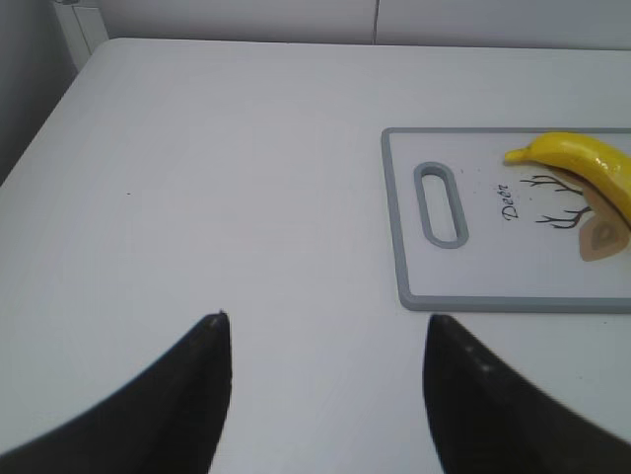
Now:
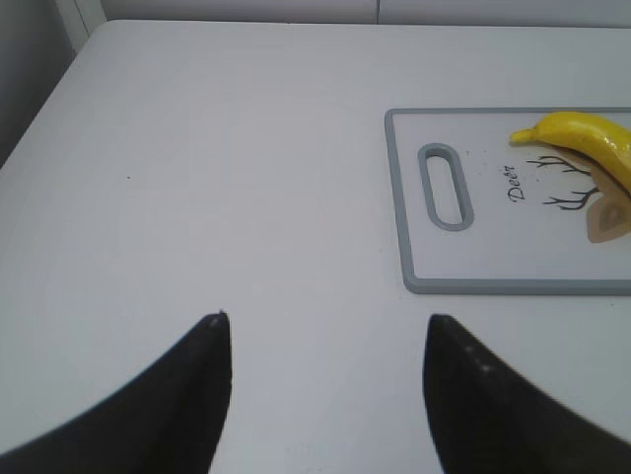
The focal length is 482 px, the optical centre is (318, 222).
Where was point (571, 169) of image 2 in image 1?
[563, 188]
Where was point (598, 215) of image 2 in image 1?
[591, 234]
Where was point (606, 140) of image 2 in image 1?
[598, 161]
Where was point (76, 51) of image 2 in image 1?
[77, 69]
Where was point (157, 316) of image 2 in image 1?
[154, 331]
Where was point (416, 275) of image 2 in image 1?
[411, 291]
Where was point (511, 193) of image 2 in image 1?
[505, 211]
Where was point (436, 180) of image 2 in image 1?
[431, 198]
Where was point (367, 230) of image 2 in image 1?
[363, 247]
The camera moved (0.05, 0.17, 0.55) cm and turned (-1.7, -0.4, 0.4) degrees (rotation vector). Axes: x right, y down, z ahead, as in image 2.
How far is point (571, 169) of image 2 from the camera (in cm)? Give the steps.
Match in image 1: (563, 188)
Lens distortion: small
Without the rotation = (563, 188) rotated by (1.7, 0.4, -0.4) degrees = (568, 172)
Parallax in x = 568 - 571 = -3 px, too small to triangulate
Depth by eye ≈ 46.7 cm
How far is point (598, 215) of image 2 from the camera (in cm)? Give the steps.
Match in image 1: (591, 234)
Lens distortion: small
Without the rotation = (591, 234) rotated by (1.7, 0.4, -0.4) degrees = (595, 218)
Parallax in x = 595 - 598 = -3 px, too small to triangulate
Depth by eye ≈ 43.0 cm
